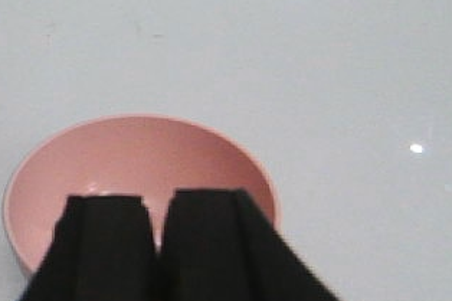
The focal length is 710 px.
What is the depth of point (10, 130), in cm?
48.1
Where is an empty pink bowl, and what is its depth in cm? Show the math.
Position in the image: (138, 172)
Opposite edges: (3, 208), (253, 159)
Apparent span = √((253 - 3)² + (208 - 159)²) = 255 px
Real span ≈ 13.6 cm
Depth = focal length · real span / apparent span = 710 · 13.6 / 255 = 37.9 cm
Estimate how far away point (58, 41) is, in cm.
58.4
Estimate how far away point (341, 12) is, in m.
0.639
